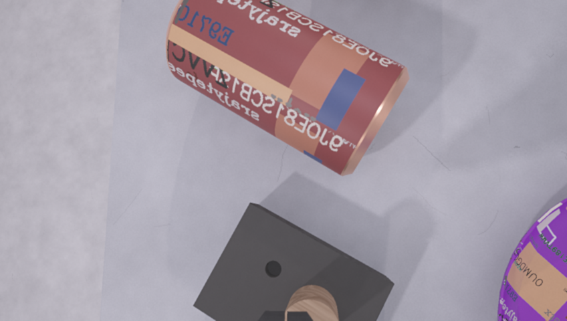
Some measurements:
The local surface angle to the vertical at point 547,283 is 90°.
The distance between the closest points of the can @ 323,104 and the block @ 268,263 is 3.7 centimetres.
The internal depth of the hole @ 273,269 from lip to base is 0.9 centimetres.
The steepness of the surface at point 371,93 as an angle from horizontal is 5°.
